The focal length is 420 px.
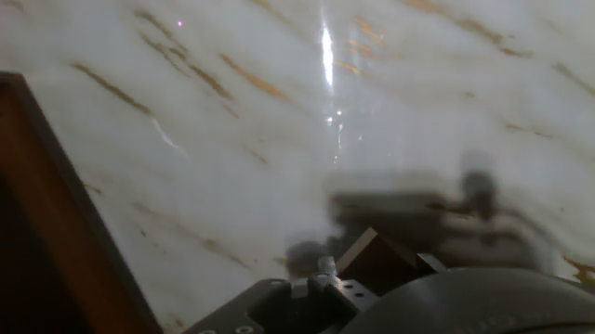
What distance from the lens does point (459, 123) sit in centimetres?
36.9

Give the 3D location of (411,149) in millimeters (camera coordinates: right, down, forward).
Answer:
(96, -17, 375)

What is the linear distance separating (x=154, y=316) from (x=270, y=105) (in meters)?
0.236

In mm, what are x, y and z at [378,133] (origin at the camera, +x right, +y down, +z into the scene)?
(67, -32, 376)

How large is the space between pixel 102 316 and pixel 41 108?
205mm

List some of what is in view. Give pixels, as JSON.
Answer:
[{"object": "small tan-brown wooden cube", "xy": [378, 262]}]

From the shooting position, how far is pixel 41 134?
0.389 meters

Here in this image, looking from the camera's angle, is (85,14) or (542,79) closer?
(542,79)

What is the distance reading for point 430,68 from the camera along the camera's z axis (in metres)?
0.366

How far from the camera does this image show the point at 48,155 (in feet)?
1.270

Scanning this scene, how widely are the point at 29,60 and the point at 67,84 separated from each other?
43mm

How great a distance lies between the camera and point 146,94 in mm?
389

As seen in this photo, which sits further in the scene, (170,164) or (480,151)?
(170,164)

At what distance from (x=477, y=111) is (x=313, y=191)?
16.0cm

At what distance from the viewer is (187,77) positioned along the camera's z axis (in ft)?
1.260

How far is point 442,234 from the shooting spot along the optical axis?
0.381 metres

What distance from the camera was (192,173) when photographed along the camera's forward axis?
0.394 metres
